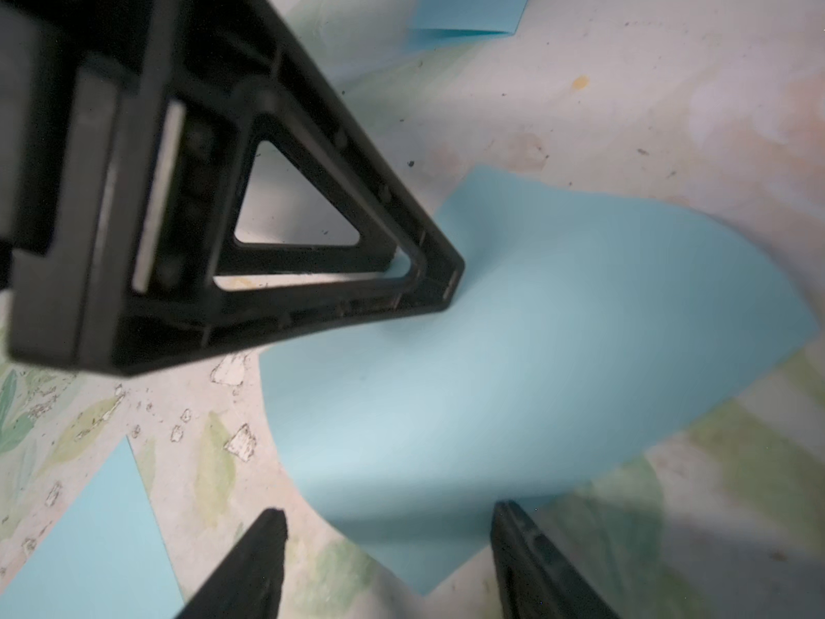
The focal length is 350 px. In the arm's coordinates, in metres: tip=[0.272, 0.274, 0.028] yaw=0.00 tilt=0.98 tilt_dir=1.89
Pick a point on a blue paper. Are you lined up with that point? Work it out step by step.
Blue paper: at (446, 22)
Going straight down, the gripper lands at: (405, 517)
Gap right in the image ≈ 0.032 m
Gap up in the image ≈ 0.209 m
Image right, in the arm's axes = (cos(yaw), sin(yaw)) = (cos(0.00), sin(0.00)) = (1.000, 0.000)
Image up, in the arm's axes = (-sin(yaw), cos(yaw)) = (0.000, 1.000)
Move = gap right * image right + gap up * image up = 0.032 * (1.000, 0.000) + 0.209 * (0.000, 1.000) = (0.032, 0.209) m
Goal = tip + move = (0.272, 0.274) + (0.032, 0.209) = (0.304, 0.483) m
Distance to move = sqrt(0.032^2 + 0.209^2) = 0.211 m
Lined up (within 0.02 m)? 0.211 >= 0.02, so no
